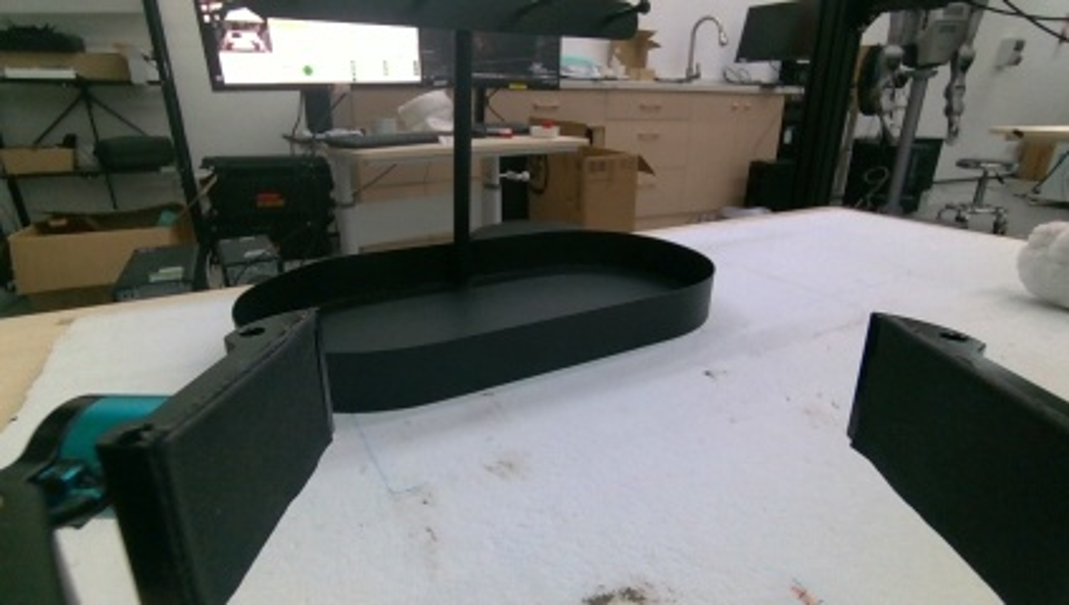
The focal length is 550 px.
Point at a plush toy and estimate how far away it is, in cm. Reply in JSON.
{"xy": [1045, 255], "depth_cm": 37.6}
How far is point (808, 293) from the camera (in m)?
0.403
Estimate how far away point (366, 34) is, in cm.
159.7
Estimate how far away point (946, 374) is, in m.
0.074
